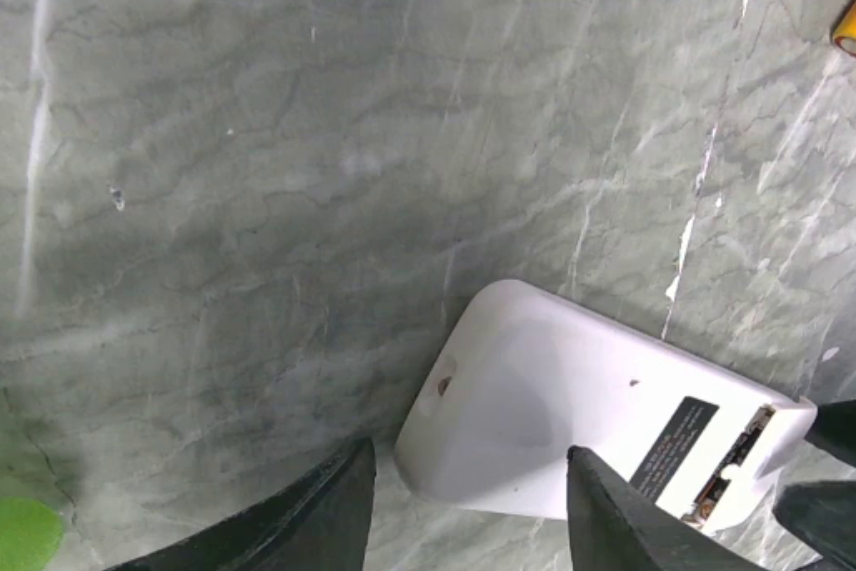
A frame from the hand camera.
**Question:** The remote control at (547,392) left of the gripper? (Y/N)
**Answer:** N

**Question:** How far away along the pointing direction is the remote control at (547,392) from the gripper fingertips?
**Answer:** Roughly 0.009 m.

